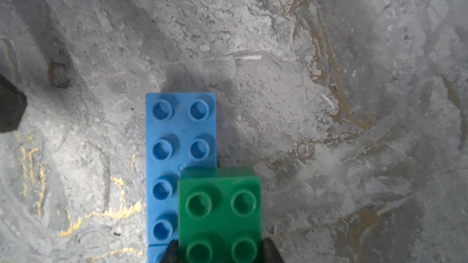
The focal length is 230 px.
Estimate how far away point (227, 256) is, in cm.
7.9
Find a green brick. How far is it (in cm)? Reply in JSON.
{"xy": [218, 193], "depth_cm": 7.9}
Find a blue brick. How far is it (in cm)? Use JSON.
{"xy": [181, 124], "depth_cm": 9.7}
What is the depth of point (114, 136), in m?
0.113
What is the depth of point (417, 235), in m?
0.124
